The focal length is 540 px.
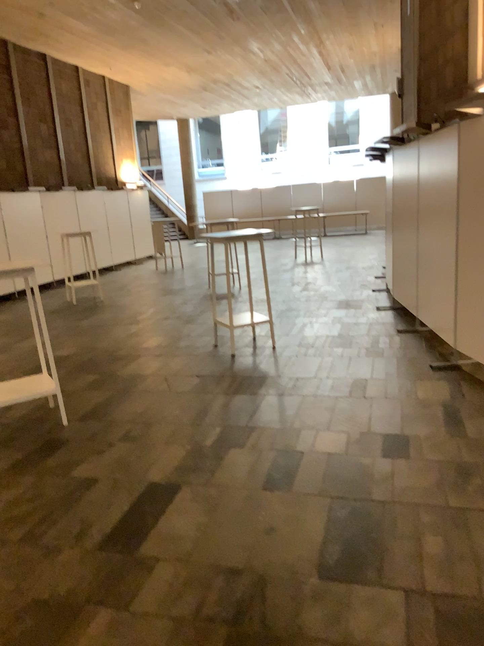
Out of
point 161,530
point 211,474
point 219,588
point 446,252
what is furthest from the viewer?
point 446,252

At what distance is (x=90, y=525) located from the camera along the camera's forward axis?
2664 millimetres

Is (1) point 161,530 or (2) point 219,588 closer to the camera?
(2) point 219,588

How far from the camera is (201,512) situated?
8.83 ft

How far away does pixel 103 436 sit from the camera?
12.2ft

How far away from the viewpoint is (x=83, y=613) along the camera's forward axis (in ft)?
6.78

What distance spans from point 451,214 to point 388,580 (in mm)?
3144

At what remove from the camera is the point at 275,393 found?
4266mm

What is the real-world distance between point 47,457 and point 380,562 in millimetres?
2215

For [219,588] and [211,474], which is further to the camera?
[211,474]

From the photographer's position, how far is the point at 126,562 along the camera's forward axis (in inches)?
92.6

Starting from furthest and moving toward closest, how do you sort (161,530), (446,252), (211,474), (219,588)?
(446,252)
(211,474)
(161,530)
(219,588)

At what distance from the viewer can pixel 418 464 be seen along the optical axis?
118 inches

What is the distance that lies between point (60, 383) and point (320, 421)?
241 cm

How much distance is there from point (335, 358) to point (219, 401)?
4.30ft

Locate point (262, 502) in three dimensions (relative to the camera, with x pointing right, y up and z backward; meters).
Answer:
(0.11, -0.95, -2.74)

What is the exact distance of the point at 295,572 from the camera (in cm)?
220

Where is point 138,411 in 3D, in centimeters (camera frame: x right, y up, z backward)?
(-78, -73, -411)

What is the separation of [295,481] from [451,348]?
2360 mm

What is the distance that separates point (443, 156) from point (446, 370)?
1.79 meters

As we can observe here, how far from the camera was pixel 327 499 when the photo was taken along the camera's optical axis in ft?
8.94

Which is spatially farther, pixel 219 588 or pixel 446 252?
pixel 446 252

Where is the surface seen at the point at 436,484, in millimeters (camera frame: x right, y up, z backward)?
(1017, -877, -2791)
